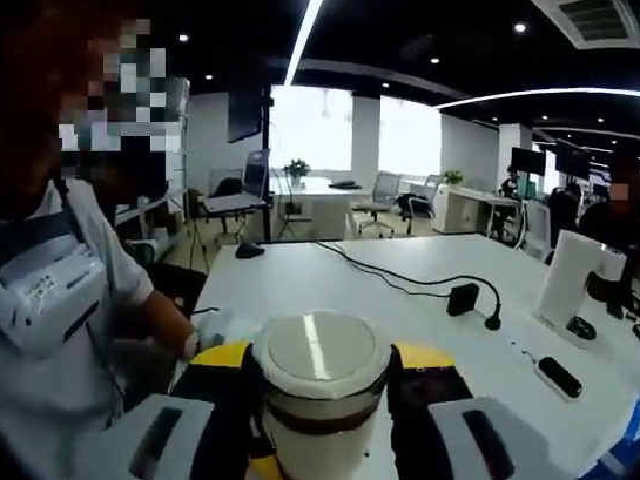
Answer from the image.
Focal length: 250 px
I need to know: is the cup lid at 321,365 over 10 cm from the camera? Nope
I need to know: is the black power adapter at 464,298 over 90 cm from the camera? Nope
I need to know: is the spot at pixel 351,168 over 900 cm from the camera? Nope
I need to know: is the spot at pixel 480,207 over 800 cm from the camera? Nope
